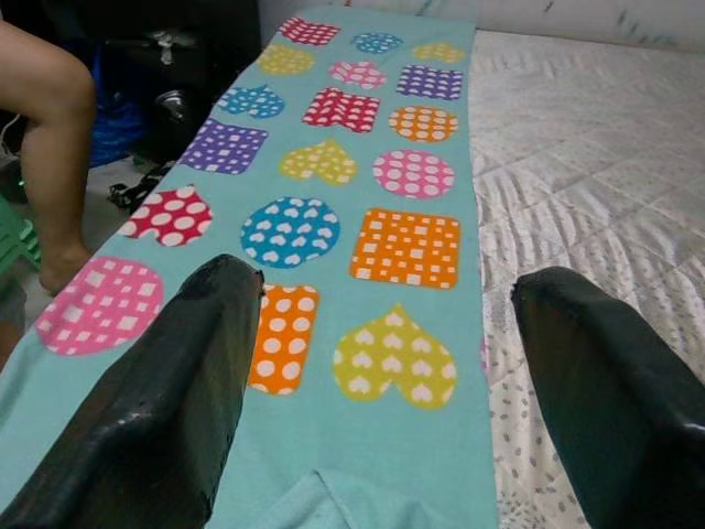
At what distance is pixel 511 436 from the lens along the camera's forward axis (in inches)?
16.48

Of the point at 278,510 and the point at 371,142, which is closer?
the point at 278,510

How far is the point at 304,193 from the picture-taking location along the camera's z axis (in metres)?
0.66

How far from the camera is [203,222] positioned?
0.61 metres

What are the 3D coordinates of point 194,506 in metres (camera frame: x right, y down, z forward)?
(-0.023, 0.036, 0.067)

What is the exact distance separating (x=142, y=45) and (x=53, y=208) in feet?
1.41

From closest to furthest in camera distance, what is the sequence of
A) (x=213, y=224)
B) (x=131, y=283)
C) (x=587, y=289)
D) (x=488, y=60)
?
(x=587, y=289) → (x=131, y=283) → (x=213, y=224) → (x=488, y=60)

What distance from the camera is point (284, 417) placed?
16.45 inches

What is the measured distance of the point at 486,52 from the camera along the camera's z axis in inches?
42.27

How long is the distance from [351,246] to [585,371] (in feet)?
1.69

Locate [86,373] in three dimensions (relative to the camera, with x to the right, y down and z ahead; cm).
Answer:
(-25.8, 10.7, 44.3)

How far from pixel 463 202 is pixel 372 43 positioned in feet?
1.91

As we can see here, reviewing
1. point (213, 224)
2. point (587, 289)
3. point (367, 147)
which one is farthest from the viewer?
point (367, 147)

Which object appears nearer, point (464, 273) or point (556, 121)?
point (464, 273)

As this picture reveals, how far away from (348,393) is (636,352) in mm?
392

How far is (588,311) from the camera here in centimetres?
7.5

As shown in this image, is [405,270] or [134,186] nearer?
[405,270]

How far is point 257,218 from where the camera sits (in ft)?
2.02

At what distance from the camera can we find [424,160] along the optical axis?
0.73m

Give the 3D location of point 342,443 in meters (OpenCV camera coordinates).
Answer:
(-0.007, 0.160, 0.403)

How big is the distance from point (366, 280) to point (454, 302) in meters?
0.11

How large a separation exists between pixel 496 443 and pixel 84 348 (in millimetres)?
415

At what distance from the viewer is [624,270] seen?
57.7 centimetres
